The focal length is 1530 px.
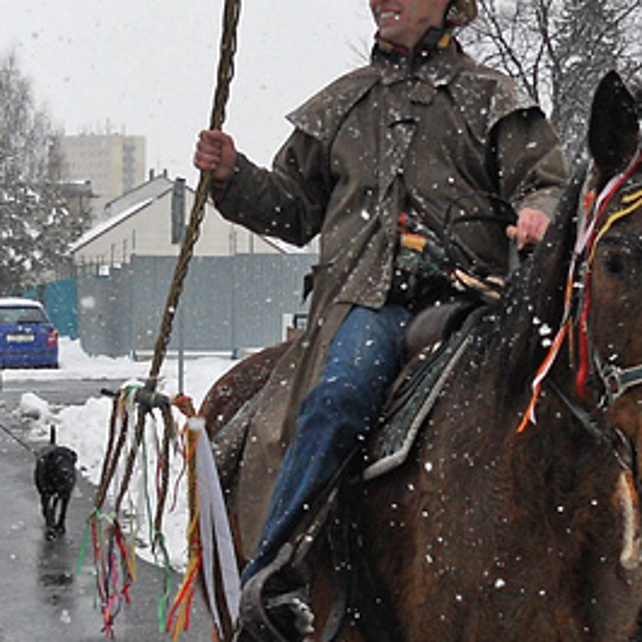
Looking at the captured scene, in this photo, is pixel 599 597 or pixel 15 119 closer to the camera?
pixel 599 597

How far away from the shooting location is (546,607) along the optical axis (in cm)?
365

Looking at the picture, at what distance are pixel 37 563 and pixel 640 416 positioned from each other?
9.20 metres

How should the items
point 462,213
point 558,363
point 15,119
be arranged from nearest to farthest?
1. point 558,363
2. point 462,213
3. point 15,119

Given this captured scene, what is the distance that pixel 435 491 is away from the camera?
386cm

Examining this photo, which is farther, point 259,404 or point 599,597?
point 259,404

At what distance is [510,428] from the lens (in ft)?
12.3

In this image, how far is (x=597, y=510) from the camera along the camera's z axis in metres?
3.62

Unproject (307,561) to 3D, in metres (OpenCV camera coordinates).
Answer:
(-0.04, 0.68, 4.31)

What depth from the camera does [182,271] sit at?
5.34 meters

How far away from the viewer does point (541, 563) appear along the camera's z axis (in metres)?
3.64

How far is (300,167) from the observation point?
491cm

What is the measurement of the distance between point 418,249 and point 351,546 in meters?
0.88

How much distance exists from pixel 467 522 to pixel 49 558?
8688 mm

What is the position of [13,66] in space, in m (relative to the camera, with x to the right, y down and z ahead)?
(-15.22, -12.54, 76.47)

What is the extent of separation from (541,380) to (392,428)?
605mm

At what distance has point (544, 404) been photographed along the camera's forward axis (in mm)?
3646

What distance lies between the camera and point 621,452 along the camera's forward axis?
3.30 m

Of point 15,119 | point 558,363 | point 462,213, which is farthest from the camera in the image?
point 15,119

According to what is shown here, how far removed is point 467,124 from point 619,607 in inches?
60.5

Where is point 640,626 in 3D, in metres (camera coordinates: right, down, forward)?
(0.88, 0.83, 4.16)

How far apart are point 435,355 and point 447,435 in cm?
35

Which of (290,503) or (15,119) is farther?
(15,119)
